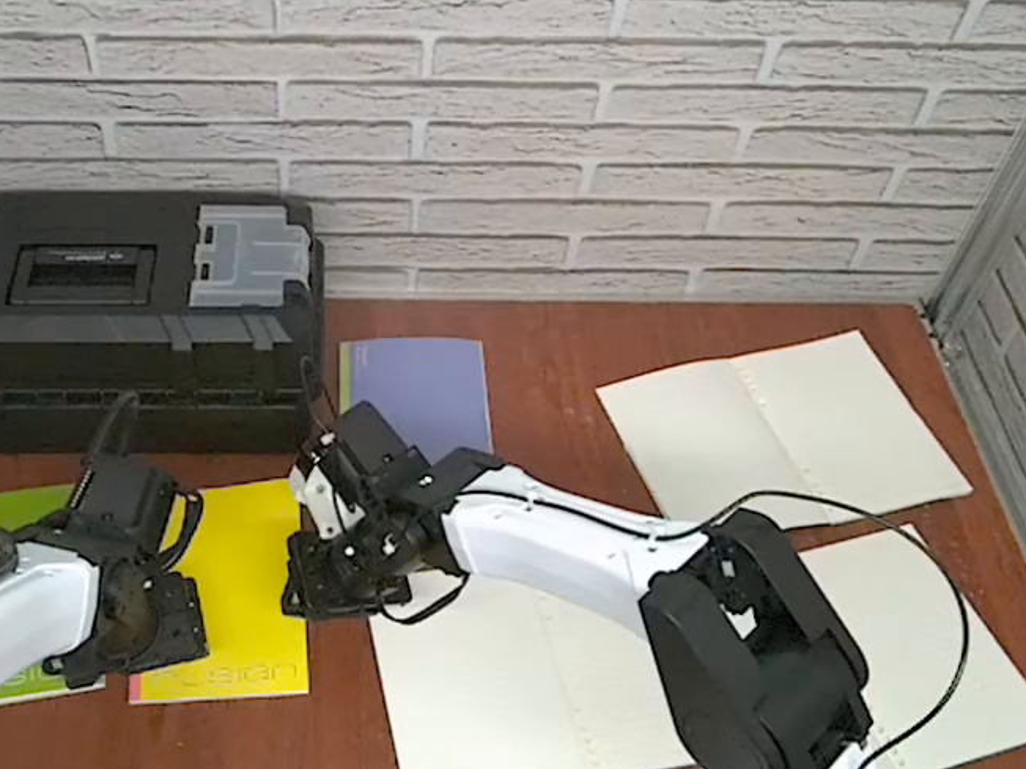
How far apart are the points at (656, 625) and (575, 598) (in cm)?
9.7
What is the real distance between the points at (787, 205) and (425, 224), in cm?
37.5
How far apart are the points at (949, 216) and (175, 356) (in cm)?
81.2
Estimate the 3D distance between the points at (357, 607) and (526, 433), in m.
0.308
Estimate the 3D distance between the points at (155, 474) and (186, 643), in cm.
14.6
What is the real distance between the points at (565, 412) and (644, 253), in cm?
21.7
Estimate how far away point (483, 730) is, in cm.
92.5
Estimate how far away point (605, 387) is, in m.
1.161
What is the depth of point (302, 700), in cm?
95.1
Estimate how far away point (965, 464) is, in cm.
110.5
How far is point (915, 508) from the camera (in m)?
1.069
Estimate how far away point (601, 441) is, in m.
1.119
